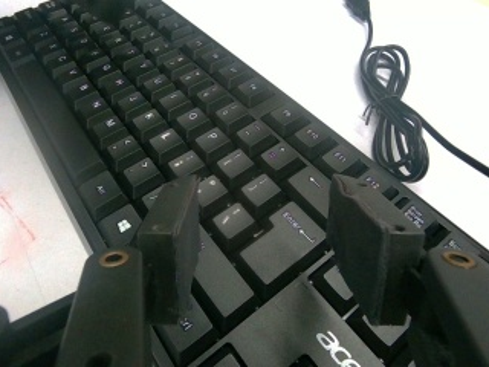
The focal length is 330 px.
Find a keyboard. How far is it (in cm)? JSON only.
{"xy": [148, 110], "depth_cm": 18.0}
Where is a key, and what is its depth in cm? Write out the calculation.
Position in the image: (222, 292)
Edge pixels: (196, 294), (232, 266)
Size in the image = √((232 - 196)² + (294 - 266)²) = 46 px
Actual size ≈ 1.7 cm
Depth = focal length · actual size / size in the image = 330 · 1.7 / 46 = 12.2 cm
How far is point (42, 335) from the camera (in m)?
0.06
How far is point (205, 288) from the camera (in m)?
0.12
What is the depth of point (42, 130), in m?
0.18
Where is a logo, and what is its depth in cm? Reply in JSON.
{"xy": [329, 341], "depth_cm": 11.6}
